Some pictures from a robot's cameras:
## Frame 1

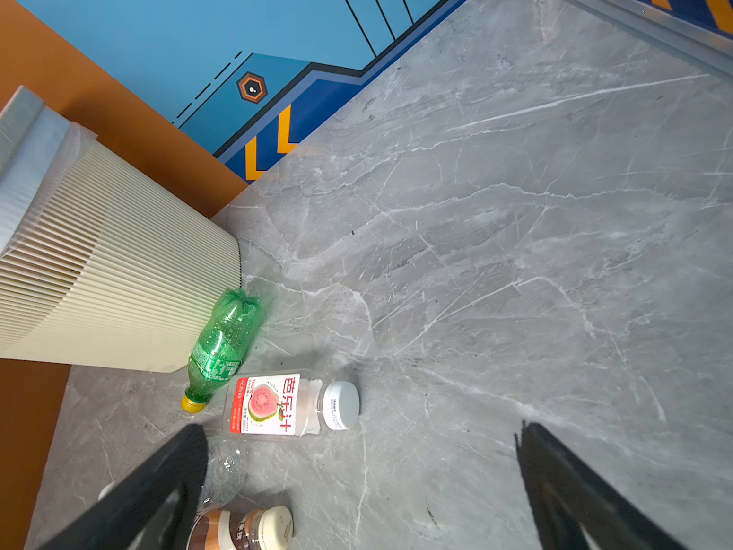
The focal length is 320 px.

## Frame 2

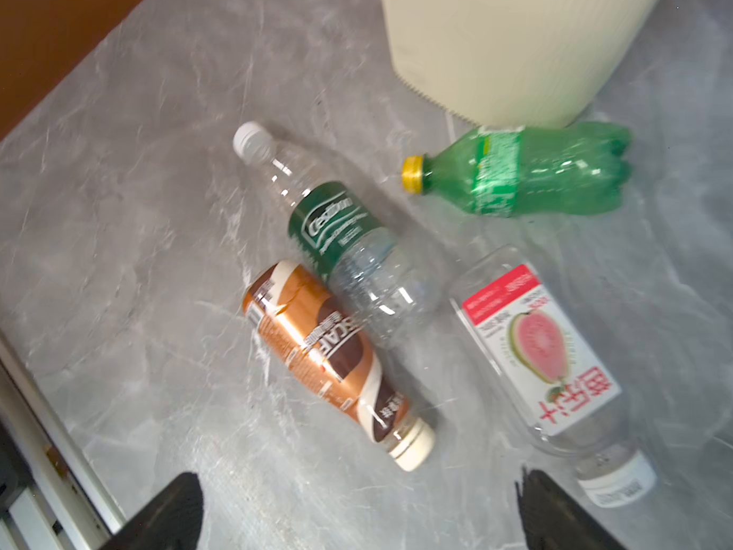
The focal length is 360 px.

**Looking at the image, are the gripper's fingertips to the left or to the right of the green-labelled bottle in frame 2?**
left

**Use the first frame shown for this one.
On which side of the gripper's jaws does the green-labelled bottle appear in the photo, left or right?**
left

